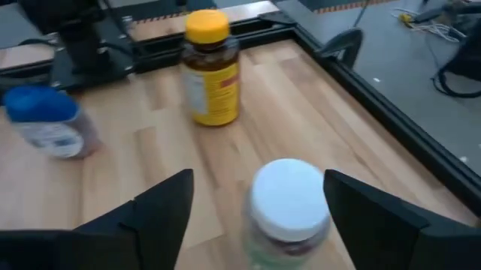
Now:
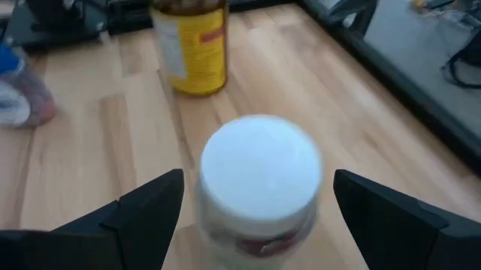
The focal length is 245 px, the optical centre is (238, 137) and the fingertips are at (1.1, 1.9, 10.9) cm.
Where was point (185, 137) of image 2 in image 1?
[208, 162]
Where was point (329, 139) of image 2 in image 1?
[326, 159]
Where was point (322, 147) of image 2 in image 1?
[321, 166]
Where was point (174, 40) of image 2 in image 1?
[199, 86]
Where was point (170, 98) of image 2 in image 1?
[192, 129]
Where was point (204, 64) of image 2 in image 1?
[222, 104]
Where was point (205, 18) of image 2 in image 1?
[224, 70]
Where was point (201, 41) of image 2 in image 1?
[221, 87]
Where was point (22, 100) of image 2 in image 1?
[78, 137]
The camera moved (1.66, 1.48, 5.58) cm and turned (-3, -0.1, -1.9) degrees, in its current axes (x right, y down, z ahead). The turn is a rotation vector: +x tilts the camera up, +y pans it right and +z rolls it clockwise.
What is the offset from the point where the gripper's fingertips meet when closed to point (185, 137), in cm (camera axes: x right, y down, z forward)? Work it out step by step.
Match in image 1: (208, 162)
Lens distortion: small
Without the rotation = (208, 162) rotated by (3, 0.1, 1.9) degrees = (208, 148)
Parallax in x = 208 - 185 = 23 px
Pixels from centre = 208 - 238 = -30 px
Depth = (focal length * move right - pixels from centre * move ahead) / parallax = (245 * 1.66 - (-30) * 5.58) / 23 = (406.7 - (-167.4)) / 23 = 574.1 / 23 = 25.0 cm
Right of the camera = (x - centre x) * depth / focal length = (185 - 238) * 25.0 / 245 = -5.4 cm
Down from the camera = (y - centre y) * depth / focal length = (137 - 137) * 25.0 / 245 = 0.0 cm
From the fingertips = (right, down, depth) - fingertips = (-5.4, 0.0, 25.0) - (1.1, 1.9, 10.9) = (-6.5, -1.9, 14.1) cm
Between the fingers? no
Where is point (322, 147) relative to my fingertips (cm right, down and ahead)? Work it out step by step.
Match in image 1: (321, 166)
Lens distortion: small
Without the rotation = (321, 166) rotated by (3, 0.1, 1.9) degrees = (320, 156)
Parallax in y = 156 - 147 = 9 px, too small to triangulate
Estimated depth ~ 24.5 cm
Right of the camera = (x - centre x) * depth / focal length = (322 - 238) * 24.5 / 245 = 8.4 cm
Down from the camera = (y - centre y) * depth / focal length = (147 - 137) * 24.5 / 245 = 1.0 cm
From the fingertips = (right, down, depth) - fingertips = (8.4, 1.0, 24.5) - (1.1, 1.9, 10.9) = (7.3, -0.9, 13.6) cm
Between the fingers? no
